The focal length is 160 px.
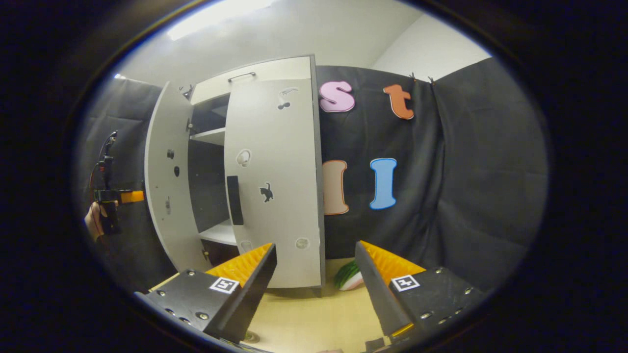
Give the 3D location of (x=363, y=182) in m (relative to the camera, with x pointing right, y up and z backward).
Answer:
(0.257, -0.010, -0.804)

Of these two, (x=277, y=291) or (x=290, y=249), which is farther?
(x=277, y=291)

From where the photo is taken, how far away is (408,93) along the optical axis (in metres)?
0.71

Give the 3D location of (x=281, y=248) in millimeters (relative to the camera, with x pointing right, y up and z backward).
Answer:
(-108, -248, -456)

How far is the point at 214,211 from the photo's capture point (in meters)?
0.62

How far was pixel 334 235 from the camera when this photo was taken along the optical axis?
86.1 cm

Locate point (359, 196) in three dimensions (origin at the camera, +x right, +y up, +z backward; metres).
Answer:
(0.243, -0.097, -0.818)

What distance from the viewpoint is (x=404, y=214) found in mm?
823

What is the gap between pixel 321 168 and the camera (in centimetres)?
43.5

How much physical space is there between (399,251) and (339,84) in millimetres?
1266

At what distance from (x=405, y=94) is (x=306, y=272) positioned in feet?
3.83

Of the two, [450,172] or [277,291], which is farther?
[450,172]

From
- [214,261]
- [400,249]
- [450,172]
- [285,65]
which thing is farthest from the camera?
[400,249]

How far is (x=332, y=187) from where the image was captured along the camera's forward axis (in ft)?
2.67

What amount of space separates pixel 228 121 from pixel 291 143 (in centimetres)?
23.2

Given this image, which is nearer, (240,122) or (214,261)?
(240,122)

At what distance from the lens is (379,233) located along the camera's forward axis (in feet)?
2.79

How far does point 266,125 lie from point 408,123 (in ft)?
2.58

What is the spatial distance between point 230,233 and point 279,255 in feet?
0.88

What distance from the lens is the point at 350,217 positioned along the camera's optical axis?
84.0 cm

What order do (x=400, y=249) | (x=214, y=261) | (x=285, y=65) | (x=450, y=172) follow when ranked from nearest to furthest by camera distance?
1. (x=285, y=65)
2. (x=214, y=261)
3. (x=450, y=172)
4. (x=400, y=249)

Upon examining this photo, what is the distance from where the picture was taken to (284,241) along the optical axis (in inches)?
17.81

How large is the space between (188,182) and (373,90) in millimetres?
1047
